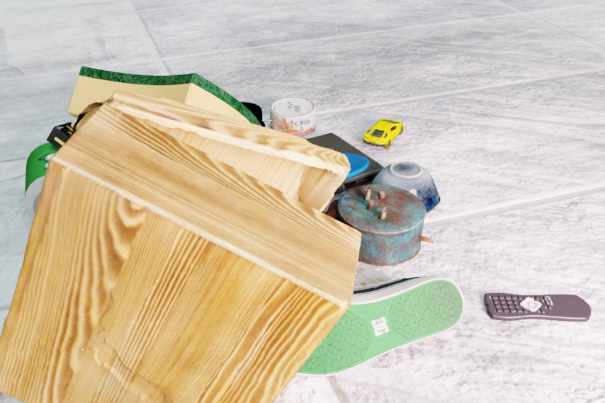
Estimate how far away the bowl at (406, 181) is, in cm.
99.0
